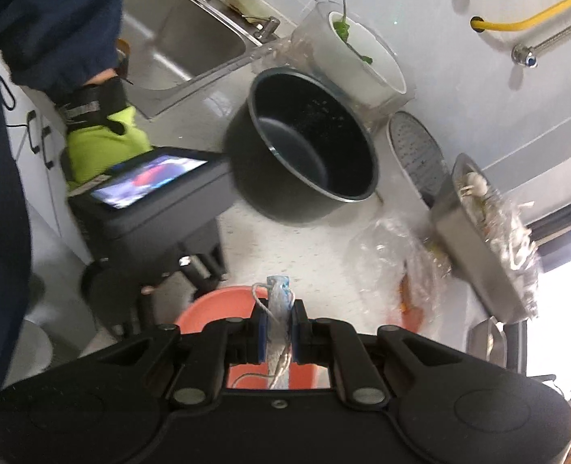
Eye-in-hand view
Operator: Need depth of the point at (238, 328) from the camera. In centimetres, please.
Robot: approx. 10.3 cm
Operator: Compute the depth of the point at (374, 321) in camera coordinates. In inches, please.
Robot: approx. 17.7 in
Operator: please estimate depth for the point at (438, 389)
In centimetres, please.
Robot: approx. 5.4 cm
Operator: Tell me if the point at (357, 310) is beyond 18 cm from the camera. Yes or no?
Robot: yes
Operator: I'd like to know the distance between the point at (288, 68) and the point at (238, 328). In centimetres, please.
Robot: approx. 38.3 cm
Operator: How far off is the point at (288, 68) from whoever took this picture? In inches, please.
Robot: approx. 15.1 in
